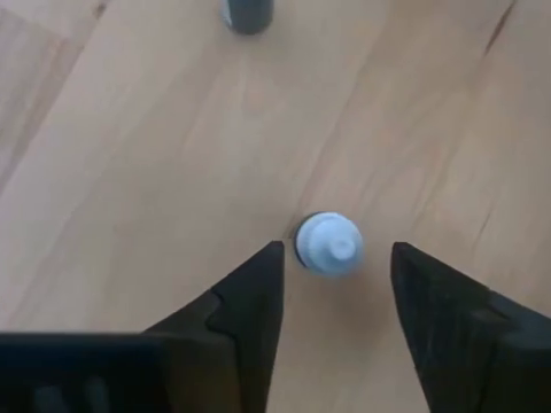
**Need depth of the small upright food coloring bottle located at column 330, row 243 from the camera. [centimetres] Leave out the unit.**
11.2

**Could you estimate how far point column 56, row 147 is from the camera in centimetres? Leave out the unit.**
13.2

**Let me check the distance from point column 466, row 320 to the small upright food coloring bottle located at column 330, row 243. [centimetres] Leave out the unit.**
5.1

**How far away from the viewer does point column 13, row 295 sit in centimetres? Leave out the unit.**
12.7

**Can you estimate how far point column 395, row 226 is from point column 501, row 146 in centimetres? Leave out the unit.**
5.2

